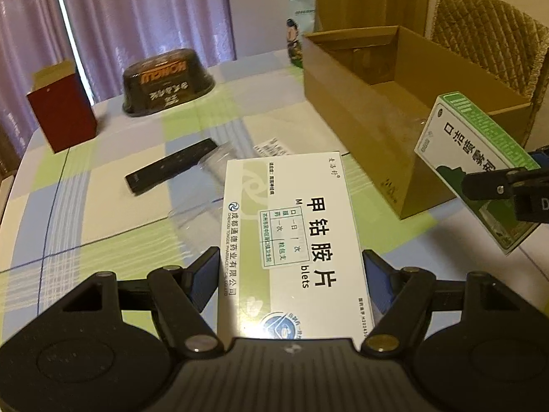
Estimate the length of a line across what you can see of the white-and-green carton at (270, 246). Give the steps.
Actual size ~ 6.8 cm
Edges: (221, 245), (360, 250)
Size in pixels = sqrt((360 - 221)**2 + (250 - 245)**2) = 139 px
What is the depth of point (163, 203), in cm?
40.1
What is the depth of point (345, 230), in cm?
15.0
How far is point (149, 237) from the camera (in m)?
0.36
